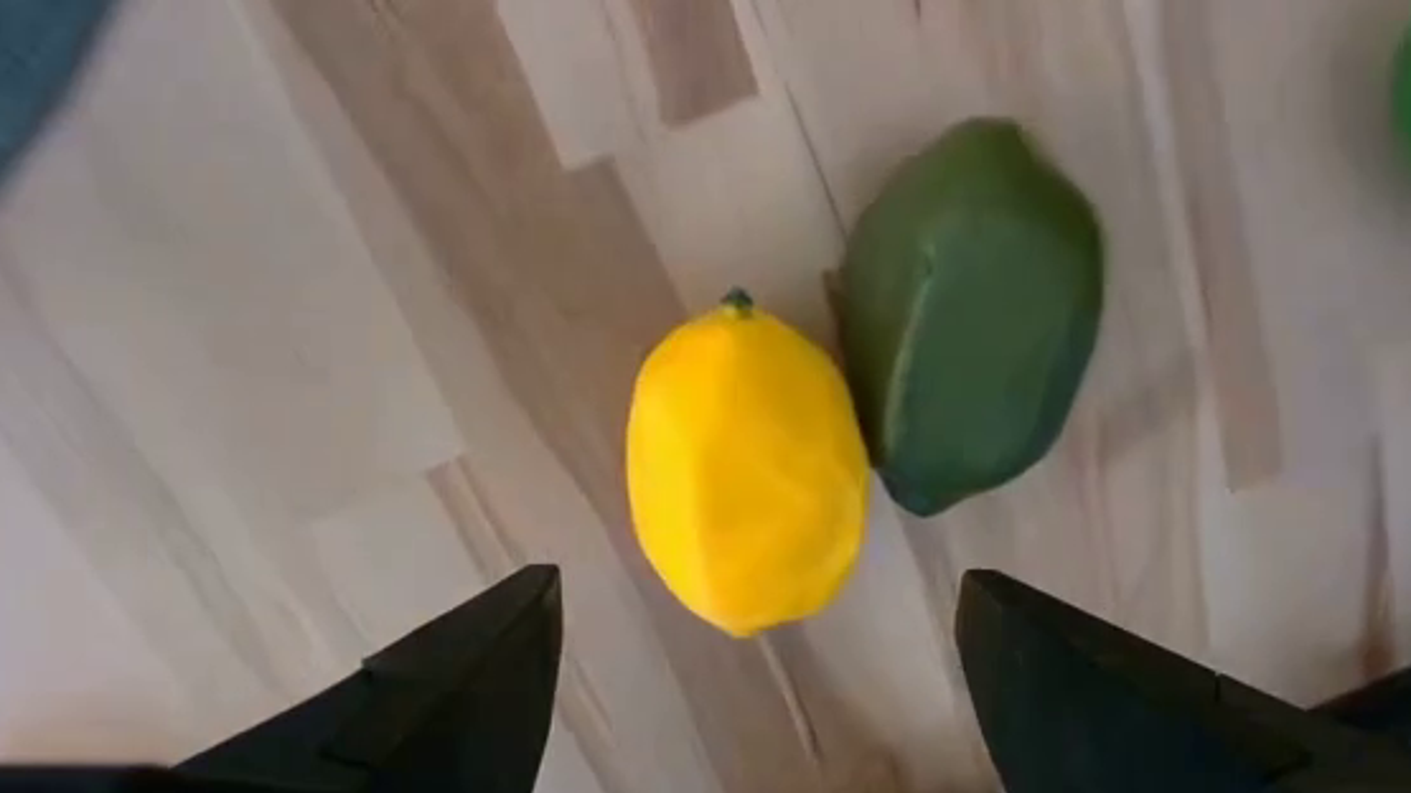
For my lab report, what is the width of the yellow lemon? Answer in a sentence.

The estimated width of the yellow lemon is 4.8cm.

Give the depth of the yellow lemon relative to the camera. Answer in a sentence.

The yellow lemon is at a depth of 15.2cm.

Give me the depth of the green fruit. Answer in a sentence.

The green fruit appears at a camera distance of 15.0cm.

